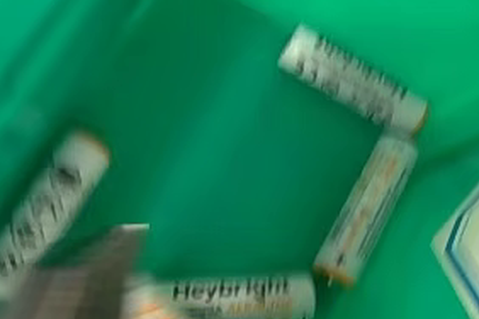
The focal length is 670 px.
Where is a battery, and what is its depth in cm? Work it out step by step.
Position in the image: (311, 58)
Opposite edges: (287, 43), (422, 124)
Apparent size = sqrt((422 - 287)^2 + (124 - 43)^2) = 157 px
Actual size ≈ 5.5 cm
Depth = focal length * actual size / apparent size = 670 * 5.5 / 157 = 23.5 cm
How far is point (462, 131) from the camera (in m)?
0.22
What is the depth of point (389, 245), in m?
0.22
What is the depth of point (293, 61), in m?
0.23
